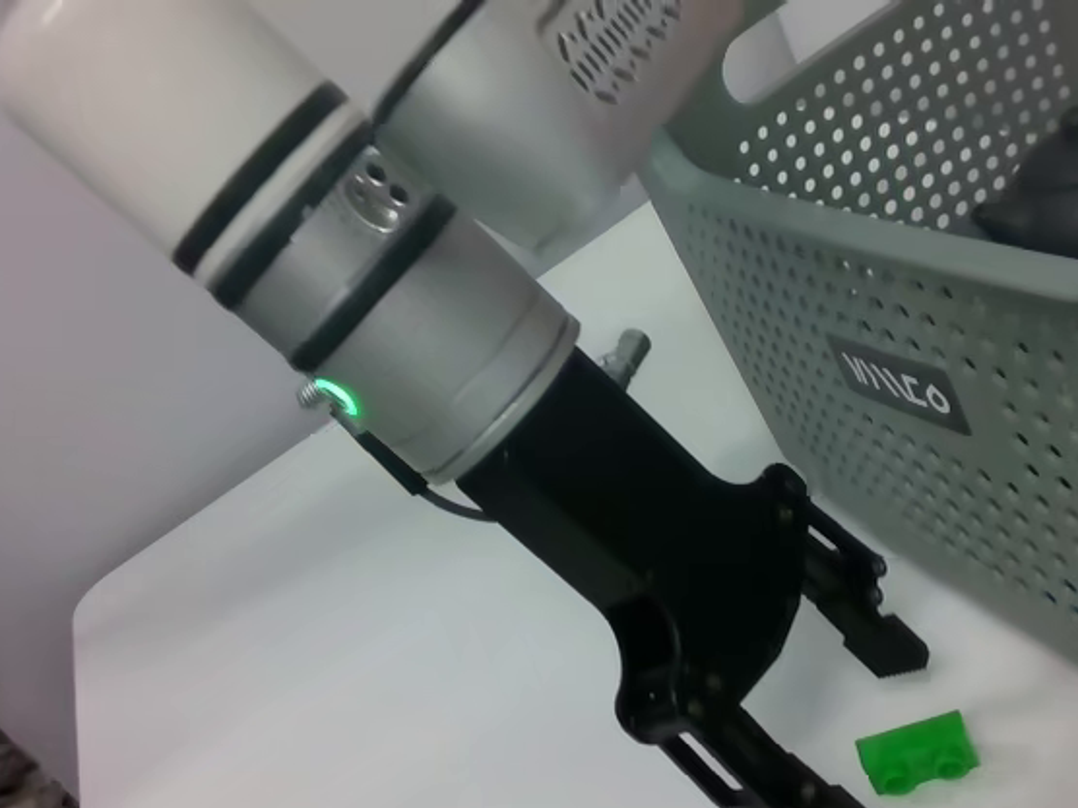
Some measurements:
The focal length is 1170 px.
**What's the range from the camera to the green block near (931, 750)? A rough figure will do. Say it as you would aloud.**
Three hundred forty-three millimetres.

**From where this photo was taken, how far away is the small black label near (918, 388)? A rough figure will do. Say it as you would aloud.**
Three hundred seventeen millimetres.

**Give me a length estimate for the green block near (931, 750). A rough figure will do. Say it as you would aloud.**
Thirty-one millimetres.

